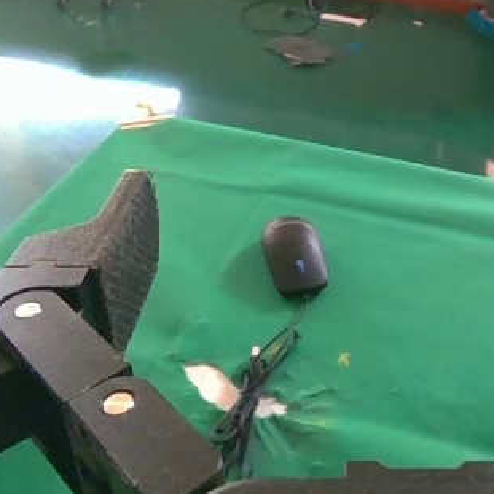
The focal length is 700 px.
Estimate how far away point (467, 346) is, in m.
0.674
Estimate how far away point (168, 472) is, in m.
0.076
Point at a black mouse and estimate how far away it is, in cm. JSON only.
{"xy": [295, 254], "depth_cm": 72.5}
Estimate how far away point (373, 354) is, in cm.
65.9
